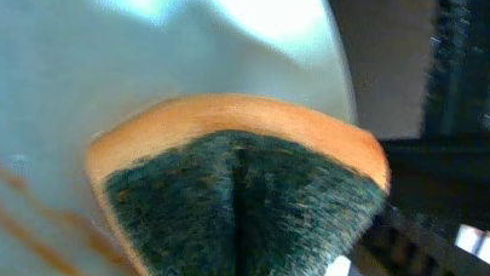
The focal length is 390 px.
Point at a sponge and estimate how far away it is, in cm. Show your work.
Location: (241, 179)
Edges: (143, 275), (350, 126)
Apparent span = √((350 − 143)² + (275 − 126)²) = 255 px
Actual span ≈ 5.2 cm
Depth = focal length × actual span ÷ apparent span = 390 × 5.2 ÷ 255 = 8.0 cm
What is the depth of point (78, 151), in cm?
7.5
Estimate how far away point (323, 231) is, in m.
0.073
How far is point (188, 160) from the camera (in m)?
0.071
